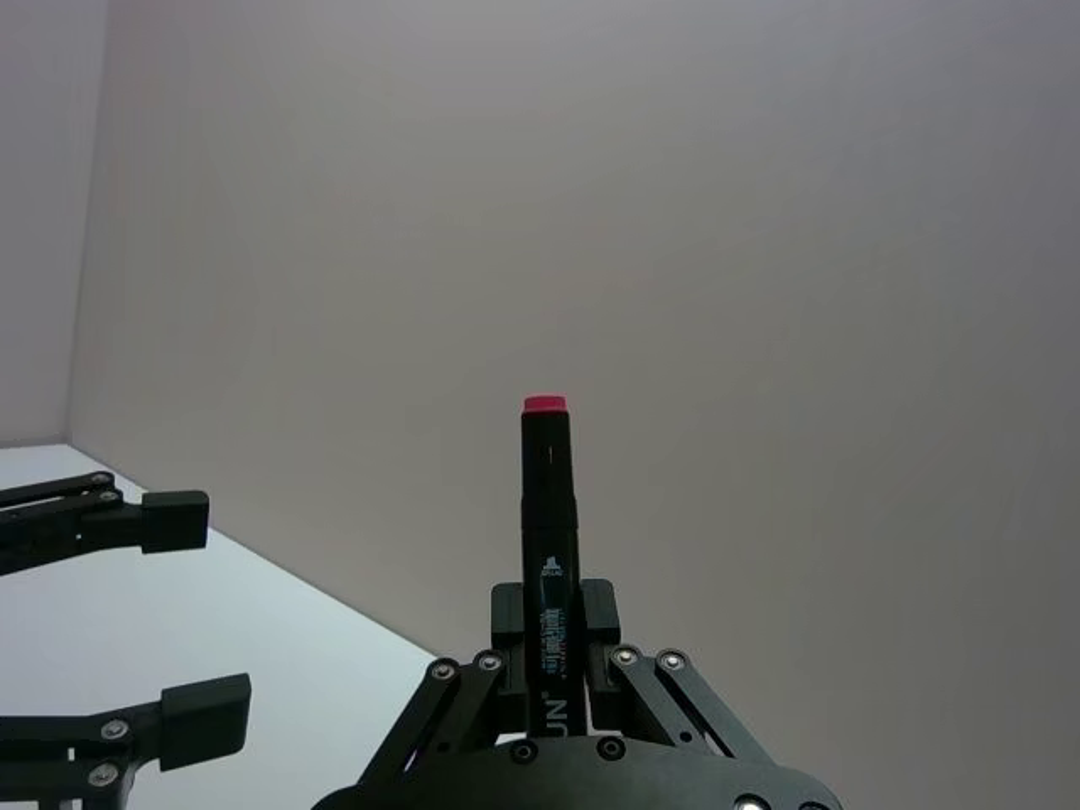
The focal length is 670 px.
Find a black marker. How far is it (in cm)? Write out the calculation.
Pixel: (549, 507)
Edges: (523, 566), (577, 564)
Span in pixels = sqrt((577 - 523)^2 + (566 - 564)^2) = 54 px
Physical span ≈ 1.2 cm
Distance from the camera = focal length * physical span / span in pixels = 670 * 1.2 / 54 = 14.9 cm
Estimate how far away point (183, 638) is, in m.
0.473
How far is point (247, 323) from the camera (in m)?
0.614
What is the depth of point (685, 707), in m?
0.126
